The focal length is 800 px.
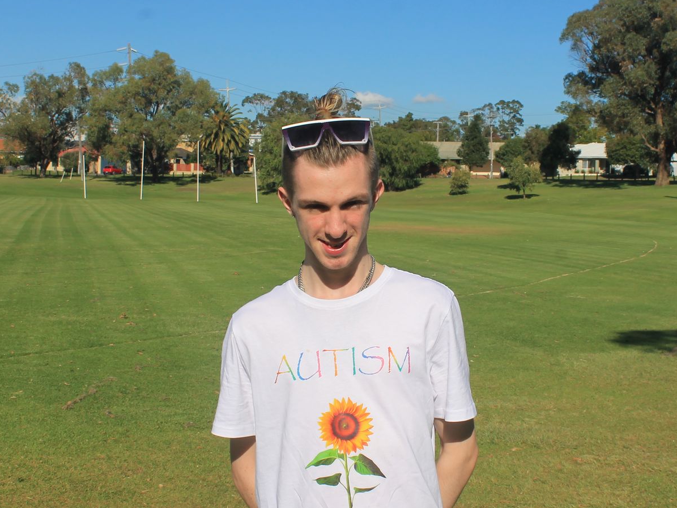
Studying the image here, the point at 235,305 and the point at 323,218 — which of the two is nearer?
the point at 323,218

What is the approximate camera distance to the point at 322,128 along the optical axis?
224cm

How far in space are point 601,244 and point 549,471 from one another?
20.7 meters

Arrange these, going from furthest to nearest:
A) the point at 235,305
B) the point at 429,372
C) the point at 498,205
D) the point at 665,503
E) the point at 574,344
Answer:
the point at 498,205, the point at 235,305, the point at 574,344, the point at 665,503, the point at 429,372

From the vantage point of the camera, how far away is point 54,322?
11345 millimetres

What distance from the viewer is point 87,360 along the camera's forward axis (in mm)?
9206

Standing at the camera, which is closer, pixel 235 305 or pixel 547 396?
pixel 547 396

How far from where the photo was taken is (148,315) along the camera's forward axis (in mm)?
12168

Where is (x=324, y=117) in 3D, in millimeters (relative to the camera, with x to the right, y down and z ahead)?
(-42, -400, 2360)

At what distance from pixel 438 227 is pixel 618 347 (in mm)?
22090

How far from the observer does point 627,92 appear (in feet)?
201

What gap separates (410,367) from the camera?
216 cm

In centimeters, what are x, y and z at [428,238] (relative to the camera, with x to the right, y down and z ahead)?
(305, -52, 2702)

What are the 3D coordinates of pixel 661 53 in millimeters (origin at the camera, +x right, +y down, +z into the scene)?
(24450, -15191, 60737)

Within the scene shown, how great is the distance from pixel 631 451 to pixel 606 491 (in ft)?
3.05

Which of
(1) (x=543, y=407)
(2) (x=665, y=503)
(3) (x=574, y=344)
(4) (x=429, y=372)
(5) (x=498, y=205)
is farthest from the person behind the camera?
(5) (x=498, y=205)

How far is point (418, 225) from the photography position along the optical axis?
33620 millimetres

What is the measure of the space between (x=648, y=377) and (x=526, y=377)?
1.37 metres

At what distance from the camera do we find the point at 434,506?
2.18 m

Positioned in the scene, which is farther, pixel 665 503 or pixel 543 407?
pixel 543 407

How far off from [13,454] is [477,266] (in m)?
14.0

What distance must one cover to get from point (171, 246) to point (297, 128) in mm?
21454

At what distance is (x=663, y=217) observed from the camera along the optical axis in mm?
42404
